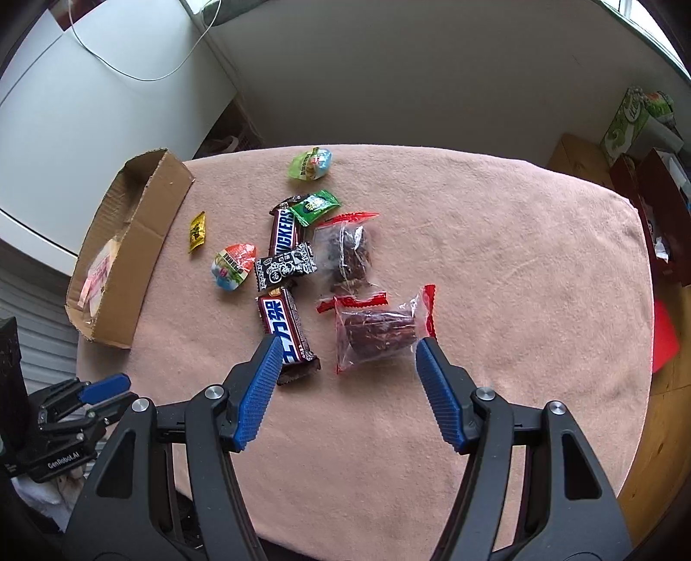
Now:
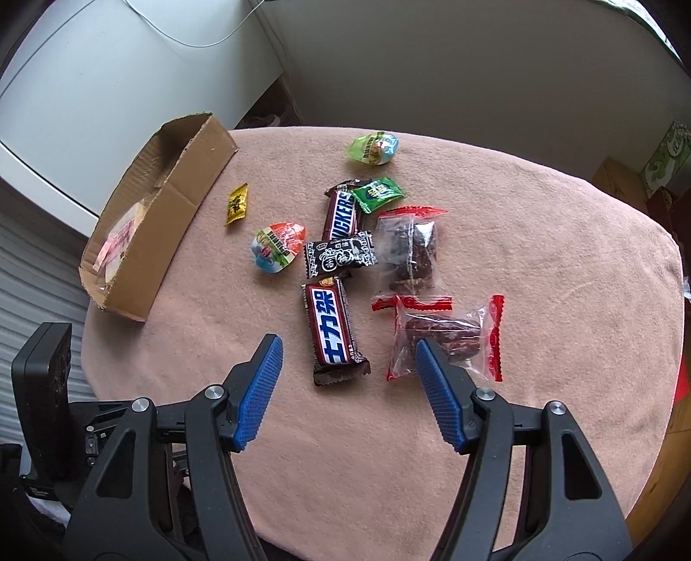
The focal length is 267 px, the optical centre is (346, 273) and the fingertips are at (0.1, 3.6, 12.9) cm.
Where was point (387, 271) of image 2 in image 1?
[325, 276]
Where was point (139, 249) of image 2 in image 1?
[117, 282]
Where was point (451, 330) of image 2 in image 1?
[384, 322]
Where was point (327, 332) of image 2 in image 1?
[279, 337]
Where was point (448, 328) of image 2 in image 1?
[381, 320]
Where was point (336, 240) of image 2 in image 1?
[280, 254]
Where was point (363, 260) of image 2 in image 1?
[304, 269]
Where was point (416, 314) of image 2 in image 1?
[354, 312]
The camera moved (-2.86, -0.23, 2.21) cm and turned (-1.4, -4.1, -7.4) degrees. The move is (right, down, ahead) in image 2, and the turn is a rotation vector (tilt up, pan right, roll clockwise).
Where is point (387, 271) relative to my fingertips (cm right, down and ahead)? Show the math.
Same point in image 1: (325, 276)
Lens distortion: small
Corrected for the turn = (325, 276) rotated by (1.4, 4.1, 7.4) degrees = (344, 268)
Shift in x = 344 - 387 = -43 px
Pixels from centre = 344 - 346 = -2 px
Depth = (focal length * move right - pixels from centre * move ahead) / shift = (267 * (-2.86) - (-2) * 2.21) / (-43) = (-763.62 - (-4.42)) / (-43) = -759.2 / (-43) = 17.7 cm
Right of the camera = (x - centre x) * depth / focal length = (387 - 346) * 17.7 / 267 = 2.7 cm
Down from the camera = (y - centre y) * depth / focal length = (271 - 273) * 17.7 / 267 = -0.1 cm
Offset = (right, down, depth) - fingertips = (2.7, -0.1, 17.7) - (0.1, 3.6, 12.9) = (2.6, -3.7, 4.8) cm
Between the fingers? no
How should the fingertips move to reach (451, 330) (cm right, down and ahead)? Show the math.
Same point in image 1: (384, 322)
Lens distortion: too large to triangulate
Estimated depth ≈ 14.3 cm
Right of the camera ≈ 6.1 cm
Down from the camera ≈ 3.3 cm
Offset = (right, down, depth) - fingertips = (6.1, 3.3, 14.3) - (0.1, 3.6, 12.9) = (6.0, -0.3, 1.4) cm
Between the fingers? no
